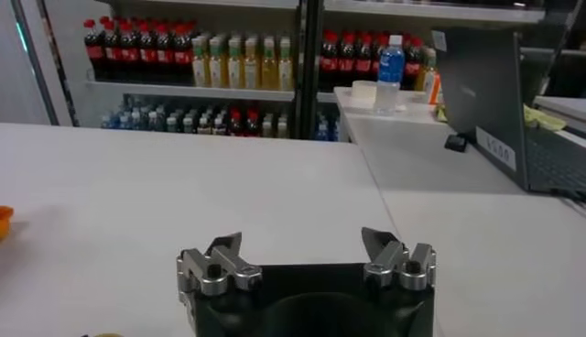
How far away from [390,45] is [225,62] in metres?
0.723

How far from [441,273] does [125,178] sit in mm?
451

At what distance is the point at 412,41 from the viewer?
4.223ft

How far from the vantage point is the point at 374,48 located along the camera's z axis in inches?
48.92

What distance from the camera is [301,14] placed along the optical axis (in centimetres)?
105.8

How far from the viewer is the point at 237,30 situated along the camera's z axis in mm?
1471

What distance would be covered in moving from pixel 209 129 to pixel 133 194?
959 mm

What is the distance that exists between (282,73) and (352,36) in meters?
0.327

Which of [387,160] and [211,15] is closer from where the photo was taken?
[387,160]

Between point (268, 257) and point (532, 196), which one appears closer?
point (268, 257)

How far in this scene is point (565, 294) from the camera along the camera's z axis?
306 millimetres

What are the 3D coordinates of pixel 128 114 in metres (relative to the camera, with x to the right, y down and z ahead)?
(-0.771, -0.265, 1.385)

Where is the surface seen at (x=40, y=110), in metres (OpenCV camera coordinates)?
(-1.622, -0.390, 1.908)

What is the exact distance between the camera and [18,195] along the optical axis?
1.336ft

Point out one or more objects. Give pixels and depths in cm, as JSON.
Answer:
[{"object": "T-shirt", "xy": [3, 218], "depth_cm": 32.8}]

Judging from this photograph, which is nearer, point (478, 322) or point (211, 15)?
point (478, 322)

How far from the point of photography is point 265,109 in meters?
1.488

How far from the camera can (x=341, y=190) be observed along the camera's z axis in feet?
1.518
